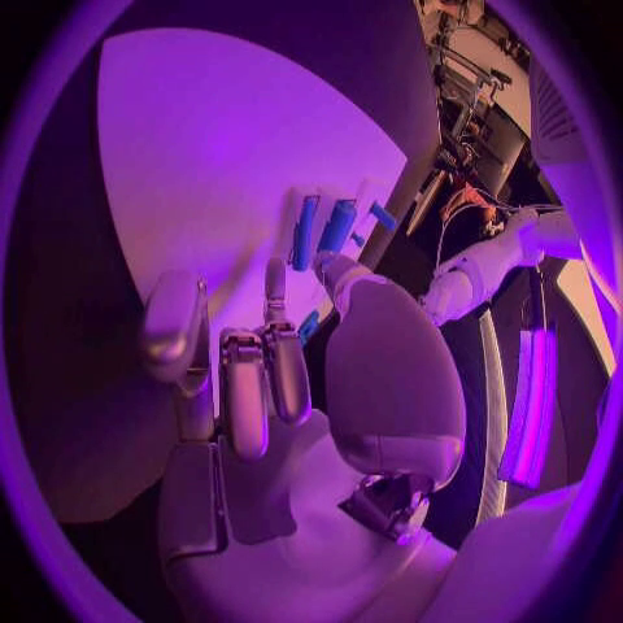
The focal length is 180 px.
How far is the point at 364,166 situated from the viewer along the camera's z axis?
0.168 metres

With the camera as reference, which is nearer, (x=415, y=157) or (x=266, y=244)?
(x=266, y=244)

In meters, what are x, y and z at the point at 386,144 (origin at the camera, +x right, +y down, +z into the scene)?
(0.100, -0.169, 0.172)

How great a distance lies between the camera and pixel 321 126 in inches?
3.87

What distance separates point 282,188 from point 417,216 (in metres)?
1.661

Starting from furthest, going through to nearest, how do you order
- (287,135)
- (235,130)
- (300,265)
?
1. (300,265)
2. (287,135)
3. (235,130)

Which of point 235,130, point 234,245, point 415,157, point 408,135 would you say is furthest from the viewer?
point 415,157

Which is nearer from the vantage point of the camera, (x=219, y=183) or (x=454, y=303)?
(x=219, y=183)

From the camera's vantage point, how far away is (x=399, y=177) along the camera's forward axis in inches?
10.95

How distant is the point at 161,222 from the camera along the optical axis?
0.064 meters

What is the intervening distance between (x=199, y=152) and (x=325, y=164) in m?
0.101

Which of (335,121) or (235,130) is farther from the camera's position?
(335,121)

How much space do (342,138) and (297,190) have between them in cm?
5.5

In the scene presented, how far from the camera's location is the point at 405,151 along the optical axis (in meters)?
0.227

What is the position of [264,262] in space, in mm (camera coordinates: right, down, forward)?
(-38, -33, 147)

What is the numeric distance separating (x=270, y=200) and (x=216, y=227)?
41 millimetres

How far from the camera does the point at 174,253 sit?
0.078 m

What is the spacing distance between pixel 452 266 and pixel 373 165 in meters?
0.310

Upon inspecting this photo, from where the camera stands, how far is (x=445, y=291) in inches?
12.31

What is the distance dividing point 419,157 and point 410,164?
71 millimetres

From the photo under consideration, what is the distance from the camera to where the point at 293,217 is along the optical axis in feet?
0.449

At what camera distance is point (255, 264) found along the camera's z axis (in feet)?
0.457

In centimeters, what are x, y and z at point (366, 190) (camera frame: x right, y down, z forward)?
(7.8, -12.8, 20.5)
